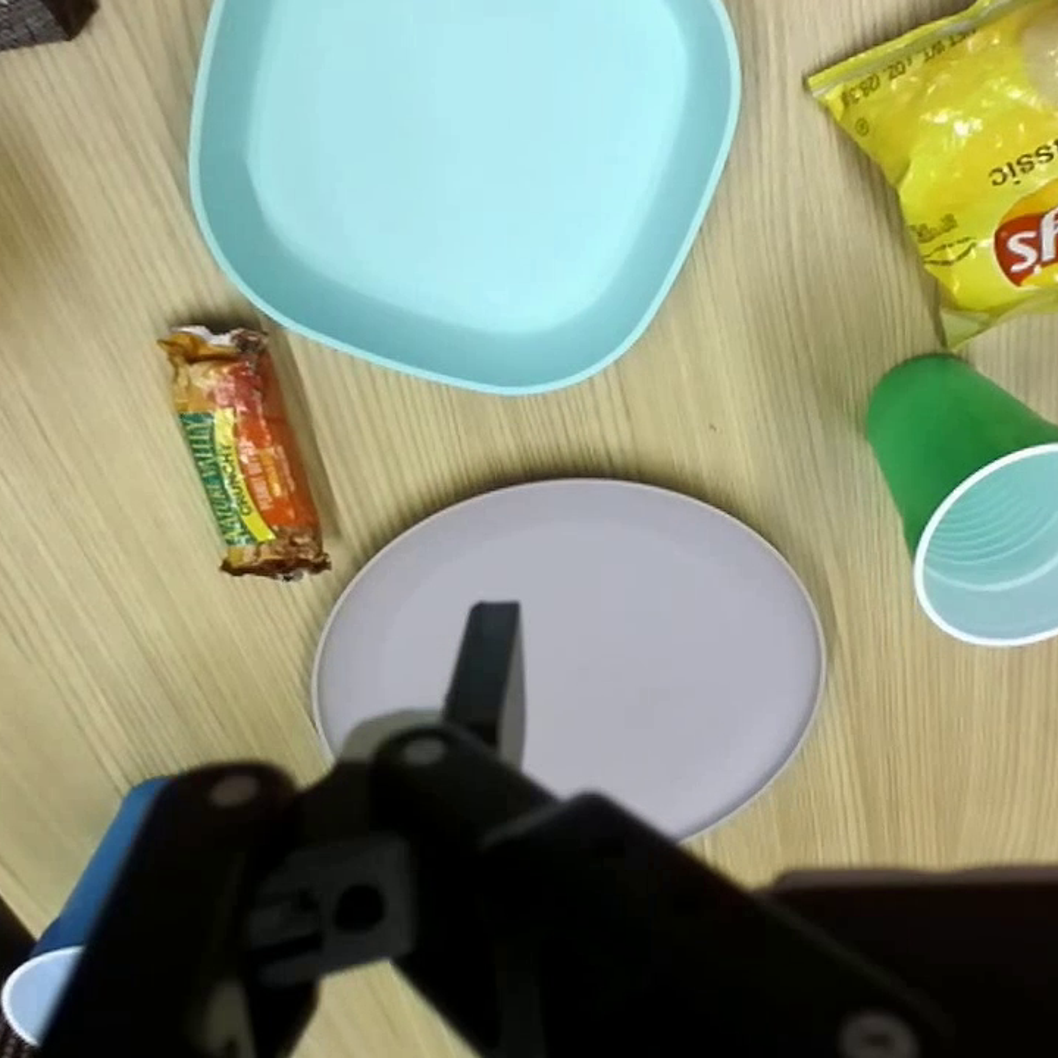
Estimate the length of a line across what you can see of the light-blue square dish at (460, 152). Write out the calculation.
Actual span ≈ 19.3 cm
Opposite edges: (193, 196), (710, 196)
Apparent span = 710 − 193 = 517 px
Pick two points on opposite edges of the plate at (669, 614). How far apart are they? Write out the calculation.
Actual span ≈ 25.6 cm
Opposite edges: (349, 584), (817, 700)
Apparent span = √((817 − 349)² + (700 − 584)²) = 482 px
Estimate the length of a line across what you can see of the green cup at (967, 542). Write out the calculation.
Actual span ≈ 8.8 cm
Opposite edges: (925, 611), (1044, 419)
Apparent span = √((1044 − 925)² + (611 − 419)²) = 226 px
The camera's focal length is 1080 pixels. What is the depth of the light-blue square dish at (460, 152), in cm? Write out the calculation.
Distance from the camera = focal length × actual span ÷ apparent span = 1080 × 19.3 ÷ 517 = 40.3 cm
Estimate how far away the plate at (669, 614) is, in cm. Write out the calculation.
Distance from the camera = focal length × actual span ÷ apparent span = 1080 × 25.6 ÷ 482 = 57.4 cm
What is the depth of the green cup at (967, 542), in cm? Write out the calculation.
Distance from the camera = focal length × actual span ÷ apparent span = 1080 × 8.8 ÷ 226 = 42.1 cm
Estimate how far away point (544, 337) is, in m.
0.462
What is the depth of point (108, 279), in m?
0.435
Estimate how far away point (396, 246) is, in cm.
43.8
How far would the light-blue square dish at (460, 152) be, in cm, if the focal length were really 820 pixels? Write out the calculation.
Distance from the camera = focal length × actual span ÷ apparent span = 820 × 19.3 ÷ 517 = 30.6 cm
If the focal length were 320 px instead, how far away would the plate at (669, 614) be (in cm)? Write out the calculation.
Distance from the camera = focal length × actual span ÷ apparent span = 320 × 25.6 ÷ 482 = 17.0 cm
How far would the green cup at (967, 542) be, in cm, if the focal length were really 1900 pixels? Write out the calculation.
Distance from the camera = focal length × actual span ÷ apparent span = 1900 × 8.8 ÷ 226 = 74.0 cm
